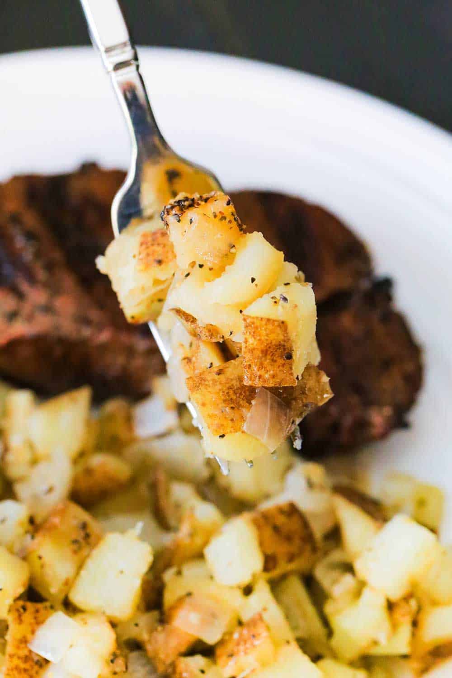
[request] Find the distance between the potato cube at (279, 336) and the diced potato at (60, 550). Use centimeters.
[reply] 6.2 cm or so.
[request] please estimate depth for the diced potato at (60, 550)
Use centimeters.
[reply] About 18.6 cm.
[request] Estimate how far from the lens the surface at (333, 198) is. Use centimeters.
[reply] Somewhere near 23.0 cm.
